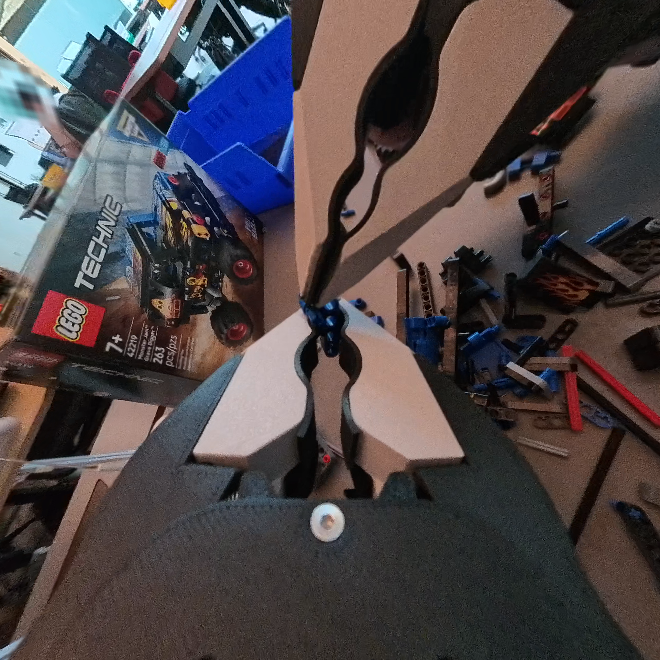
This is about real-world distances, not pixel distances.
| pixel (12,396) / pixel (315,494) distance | 9 inches |
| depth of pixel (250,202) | 16 inches |
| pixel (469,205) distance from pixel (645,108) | 5 inches |
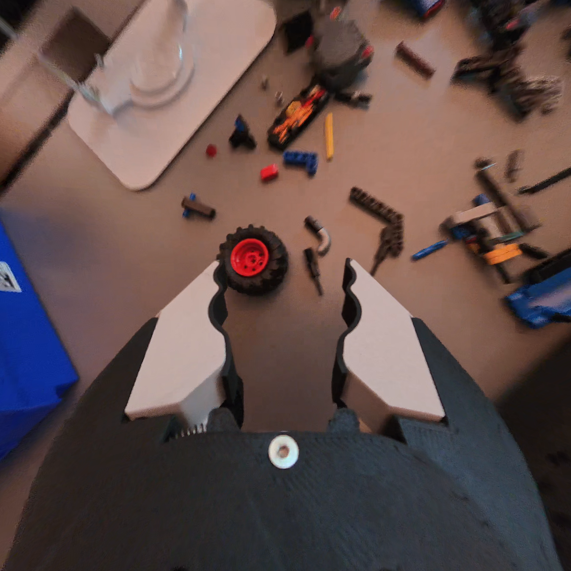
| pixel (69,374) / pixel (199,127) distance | 11 inches |
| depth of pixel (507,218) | 7 inches |
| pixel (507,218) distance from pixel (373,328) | 6 inches |
